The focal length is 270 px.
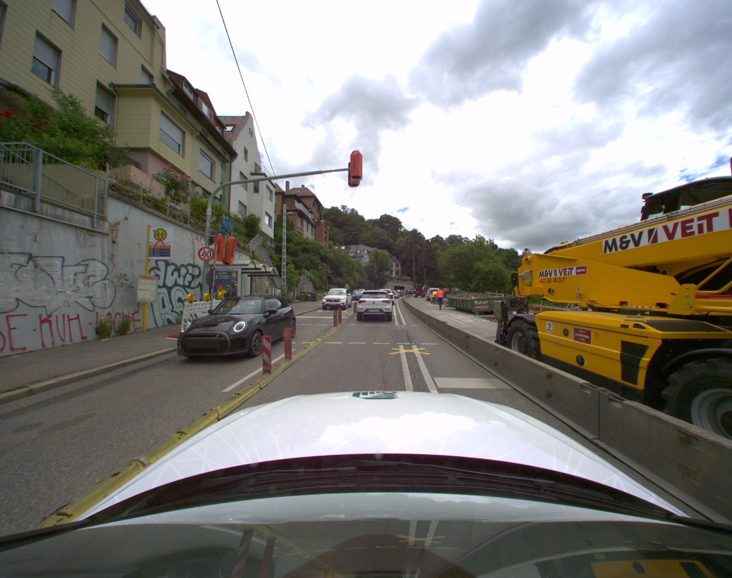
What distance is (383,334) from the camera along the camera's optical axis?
9.66 meters

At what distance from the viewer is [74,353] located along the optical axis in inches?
244

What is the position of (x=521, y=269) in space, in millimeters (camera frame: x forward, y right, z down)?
(6361, 3486, -420)

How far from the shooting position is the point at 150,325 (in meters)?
9.55

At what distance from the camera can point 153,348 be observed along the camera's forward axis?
22.7ft

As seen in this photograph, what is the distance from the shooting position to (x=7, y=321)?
19.2 ft

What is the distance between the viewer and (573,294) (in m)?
4.84

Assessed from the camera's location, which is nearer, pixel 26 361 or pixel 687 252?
pixel 687 252

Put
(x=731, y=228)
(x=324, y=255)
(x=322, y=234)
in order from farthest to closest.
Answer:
(x=322, y=234) > (x=324, y=255) > (x=731, y=228)

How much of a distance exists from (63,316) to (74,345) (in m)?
0.76

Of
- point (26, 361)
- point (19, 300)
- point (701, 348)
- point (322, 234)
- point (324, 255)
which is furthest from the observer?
point (322, 234)

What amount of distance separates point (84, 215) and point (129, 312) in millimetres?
2978

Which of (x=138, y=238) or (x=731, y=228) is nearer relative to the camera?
(x=731, y=228)

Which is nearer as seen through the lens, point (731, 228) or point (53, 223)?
point (731, 228)

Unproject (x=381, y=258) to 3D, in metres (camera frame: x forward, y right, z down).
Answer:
(75.14, 2.85, -7.68)

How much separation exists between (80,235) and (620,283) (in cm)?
1214

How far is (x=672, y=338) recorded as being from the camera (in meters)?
2.76

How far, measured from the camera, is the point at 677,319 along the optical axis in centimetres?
305

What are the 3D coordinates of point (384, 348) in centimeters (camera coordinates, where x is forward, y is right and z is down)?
(722, 34, 158)

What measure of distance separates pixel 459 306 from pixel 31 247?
19739 millimetres

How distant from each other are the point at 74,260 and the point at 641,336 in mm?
11616

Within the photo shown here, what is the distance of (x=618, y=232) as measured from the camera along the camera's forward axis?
421 cm

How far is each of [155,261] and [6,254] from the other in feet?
13.2
